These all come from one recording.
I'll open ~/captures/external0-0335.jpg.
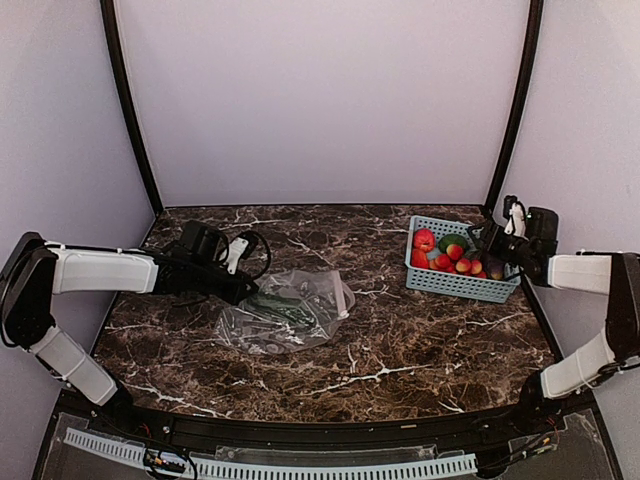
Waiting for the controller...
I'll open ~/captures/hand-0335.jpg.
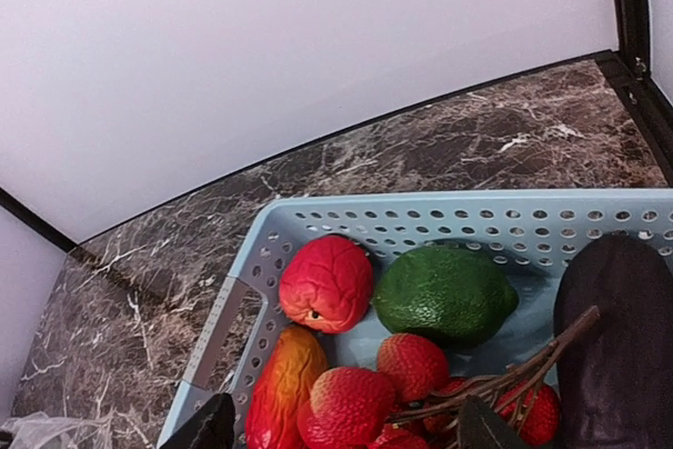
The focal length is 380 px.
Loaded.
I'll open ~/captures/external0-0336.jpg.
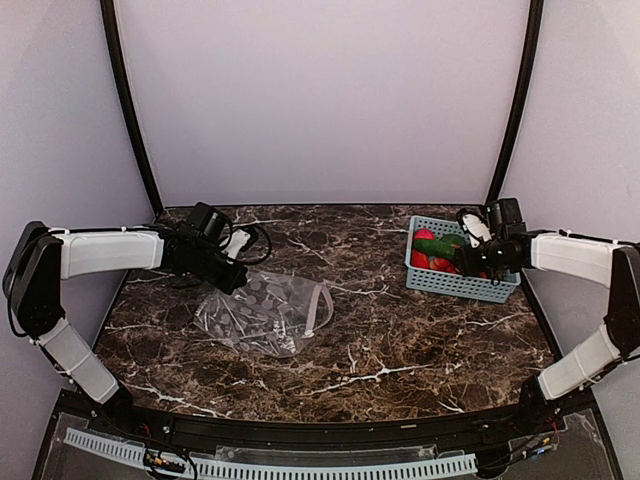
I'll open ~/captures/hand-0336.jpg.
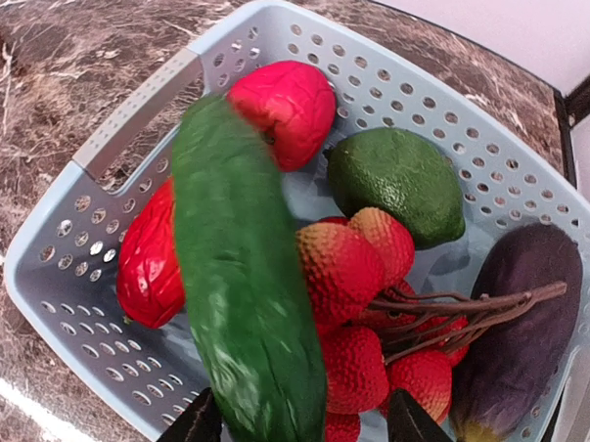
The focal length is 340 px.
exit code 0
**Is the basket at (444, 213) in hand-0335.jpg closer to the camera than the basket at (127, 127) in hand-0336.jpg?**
No.

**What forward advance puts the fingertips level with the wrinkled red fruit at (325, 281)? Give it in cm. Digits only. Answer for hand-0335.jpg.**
13.8

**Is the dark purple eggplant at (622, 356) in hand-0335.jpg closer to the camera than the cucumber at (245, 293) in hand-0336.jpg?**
No.

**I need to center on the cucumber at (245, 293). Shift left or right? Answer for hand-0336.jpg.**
left

